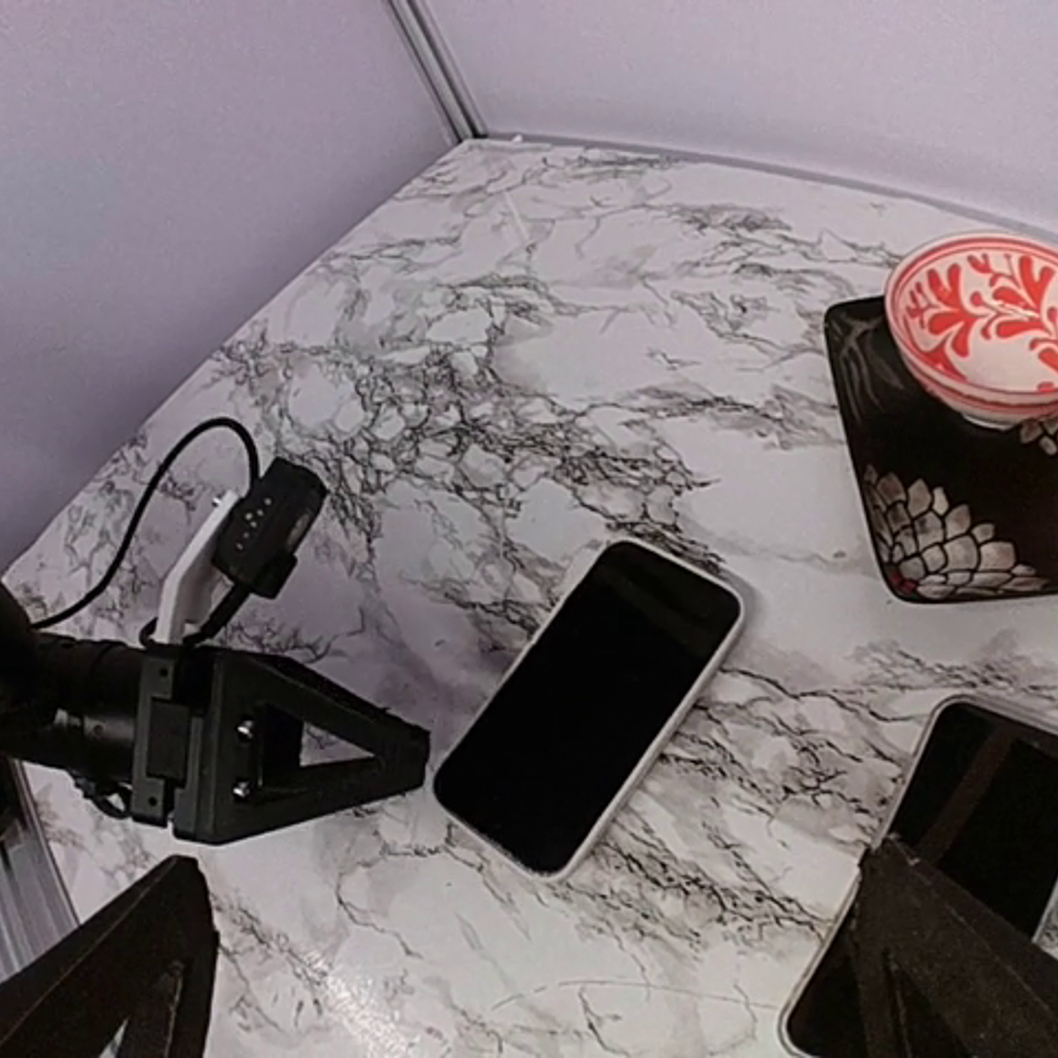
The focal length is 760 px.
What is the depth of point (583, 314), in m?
0.50
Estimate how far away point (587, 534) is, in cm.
38.8
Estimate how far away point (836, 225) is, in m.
0.46
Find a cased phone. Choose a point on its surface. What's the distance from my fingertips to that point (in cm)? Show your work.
Where the fingertips would meet: pixel (536, 907), depth: about 9.4 cm
Cased phone: pixel (591, 702), depth: about 32.2 cm
Ahead = object depth - fingertip depth = 32.2 - 9.4 = 22.8 cm
Right of the fingertips: about 2.6 cm
Down from the fingertips: about 2.5 cm
Total distance = sqrt(ahead^2 + right^2 + down^2) = sqrt(22.8^2 + 2.6^2 + 2.5^2) = 23.1 cm
